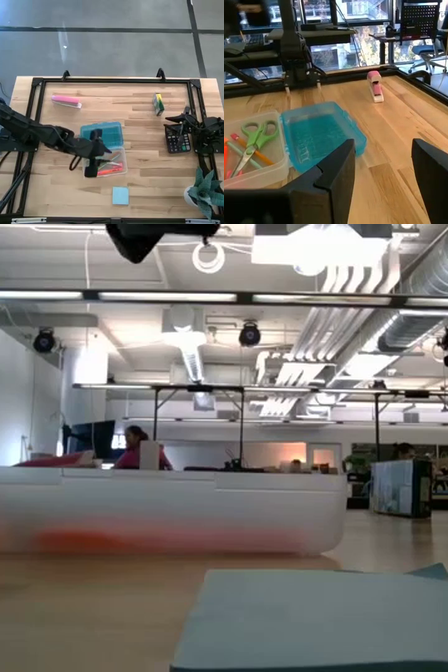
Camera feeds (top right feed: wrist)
[request] quick check: the green pencil seen at [255, 162] left or right of the tool tip
[reply] left
[request] Find the depth of the green pencil seen at [255, 162].
[reply] 0.355 meters
